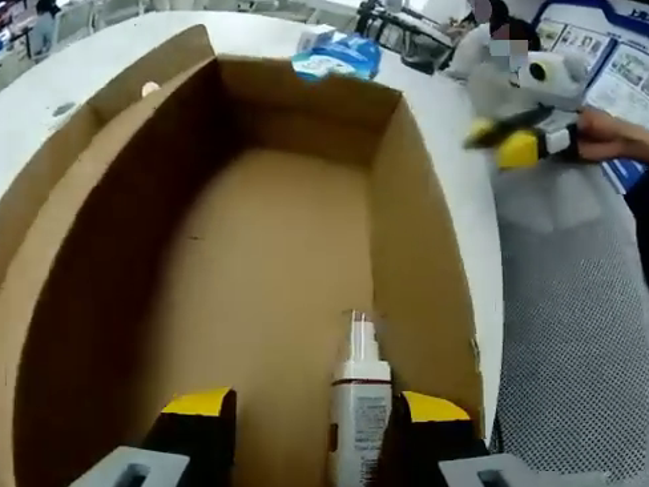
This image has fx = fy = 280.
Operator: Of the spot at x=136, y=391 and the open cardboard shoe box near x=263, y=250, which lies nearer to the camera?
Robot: The spot at x=136, y=391, it seems.
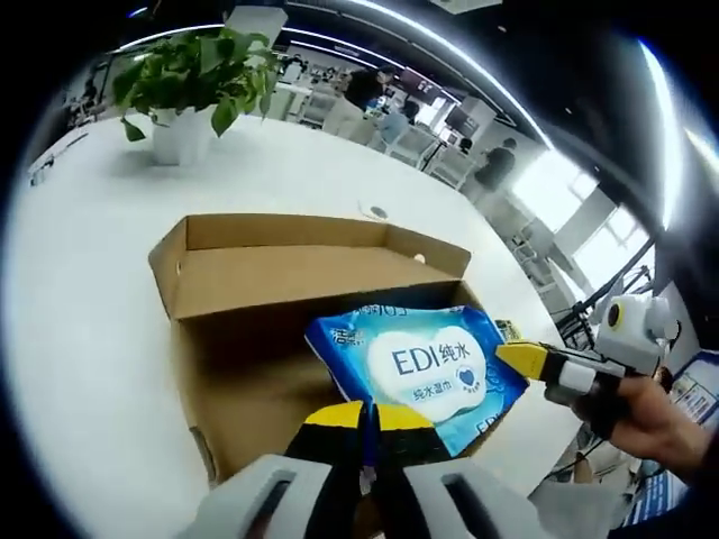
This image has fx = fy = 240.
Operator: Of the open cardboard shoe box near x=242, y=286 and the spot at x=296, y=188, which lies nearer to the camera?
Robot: The open cardboard shoe box near x=242, y=286, it seems.
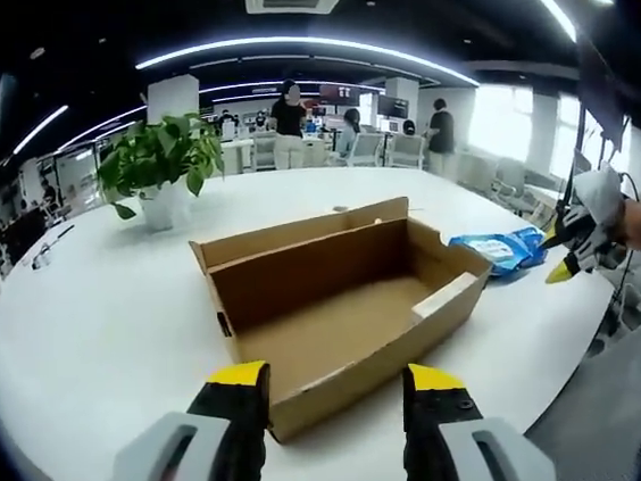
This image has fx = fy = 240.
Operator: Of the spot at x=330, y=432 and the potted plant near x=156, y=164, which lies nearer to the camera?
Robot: The spot at x=330, y=432, it seems.
